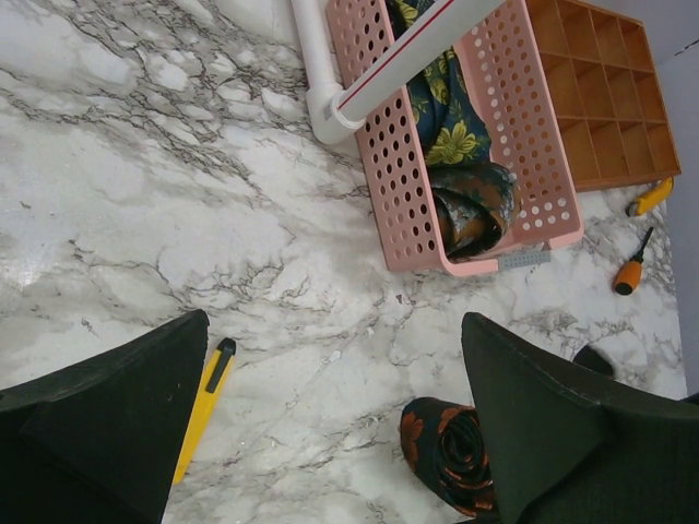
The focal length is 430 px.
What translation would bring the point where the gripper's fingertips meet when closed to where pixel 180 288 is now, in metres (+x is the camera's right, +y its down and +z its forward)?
(-0.117, -0.003, 0.157)

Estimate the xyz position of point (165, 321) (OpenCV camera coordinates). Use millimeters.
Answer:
(-131, 38, 298)

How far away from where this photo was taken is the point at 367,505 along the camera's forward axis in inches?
14.10

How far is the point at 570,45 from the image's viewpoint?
23.29 inches

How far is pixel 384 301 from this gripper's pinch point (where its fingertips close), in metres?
0.252

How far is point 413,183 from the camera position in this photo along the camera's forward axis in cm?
34.9

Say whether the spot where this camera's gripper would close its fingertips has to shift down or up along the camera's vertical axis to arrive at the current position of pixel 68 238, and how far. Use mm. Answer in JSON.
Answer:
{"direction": "up", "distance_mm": 37}

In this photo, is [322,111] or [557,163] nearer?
[322,111]

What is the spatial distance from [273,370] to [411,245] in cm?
15.3

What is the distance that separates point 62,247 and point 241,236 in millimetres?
118

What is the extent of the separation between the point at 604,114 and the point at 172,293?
1.981ft

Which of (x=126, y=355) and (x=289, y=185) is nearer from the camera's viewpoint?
(x=126, y=355)

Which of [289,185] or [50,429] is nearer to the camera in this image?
[50,429]

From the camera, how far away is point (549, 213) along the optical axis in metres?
0.463

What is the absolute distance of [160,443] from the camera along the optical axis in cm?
11.2

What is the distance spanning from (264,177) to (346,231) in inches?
3.41

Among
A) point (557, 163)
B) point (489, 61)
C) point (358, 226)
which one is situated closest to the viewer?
point (358, 226)

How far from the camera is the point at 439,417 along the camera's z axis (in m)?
0.352

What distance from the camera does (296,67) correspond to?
0.386 m

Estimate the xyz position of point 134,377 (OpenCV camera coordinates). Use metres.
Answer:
(-0.051, 0.026, 0.099)

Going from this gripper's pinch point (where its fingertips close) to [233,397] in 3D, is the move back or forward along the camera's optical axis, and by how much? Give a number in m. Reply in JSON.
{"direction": "forward", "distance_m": 0.165}

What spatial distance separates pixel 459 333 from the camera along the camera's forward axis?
442mm

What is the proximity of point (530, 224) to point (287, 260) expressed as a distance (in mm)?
289

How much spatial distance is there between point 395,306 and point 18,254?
0.948 ft

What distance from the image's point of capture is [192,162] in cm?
32.4

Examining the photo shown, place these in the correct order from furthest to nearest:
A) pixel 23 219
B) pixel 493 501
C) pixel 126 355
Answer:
pixel 493 501 → pixel 23 219 → pixel 126 355

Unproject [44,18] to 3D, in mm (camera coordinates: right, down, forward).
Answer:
(-208, -168, 286)
